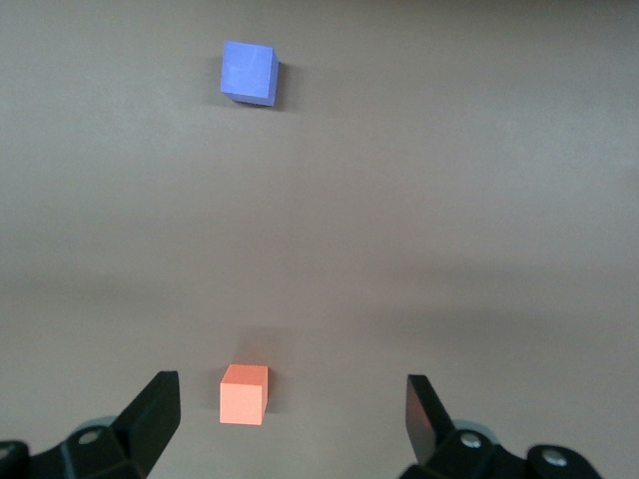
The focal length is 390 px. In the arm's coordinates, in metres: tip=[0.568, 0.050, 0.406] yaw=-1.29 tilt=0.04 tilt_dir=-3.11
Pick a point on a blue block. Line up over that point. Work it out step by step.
Blue block: at (250, 65)
Spot straight below the gripper: (314, 239)
Gap right in the picture ≈ -0.072 m
Gap up in the picture ≈ 0.226 m
Picture right, in the arm's axes = (cos(yaw), sin(yaw)) = (cos(-1.29), sin(-1.29)) = (0.277, -0.961)
Picture up, in the arm's axes = (-sin(yaw), cos(yaw)) = (0.961, 0.277)
Move = gap right * picture right + gap up * picture up = -0.072 * (0.277, -0.961) + 0.226 * (0.961, 0.277) = (0.197, 0.132) m
Target = tip + move = (0.568, 0.050) + (0.197, 0.132) = (0.765, 0.182) m
Length of the move = sqrt(0.197^2 + 0.132^2) = 0.237 m
Lined up before the move (within 0.02 m)? 0.237 >= 0.02, so no
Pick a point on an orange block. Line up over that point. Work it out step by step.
Orange block: at (245, 383)
Spot straight below the gripper: (314, 239)
Gap right in the picture ≈ -0.103 m
Gap up in the picture ≈ -0.201 m
Picture right, in the arm's axes = (cos(yaw), sin(yaw)) = (cos(-1.29), sin(-1.29)) = (0.277, -0.961)
Picture up, in the arm's axes = (-sin(yaw), cos(yaw)) = (0.961, 0.277)
Move = gap right * picture right + gap up * picture up = -0.103 * (0.277, -0.961) + (-0.201) * (0.961, 0.277) = (-0.222, 0.043) m
Target = tip + move = (0.568, 0.050) + (-0.222, 0.043) = (0.346, 0.093) m
Length of the move = sqrt((-0.222)^2 + 0.043^2) = 0.226 m
Lined up before the move (within 0.02 m)? 0.226 >= 0.02, so no
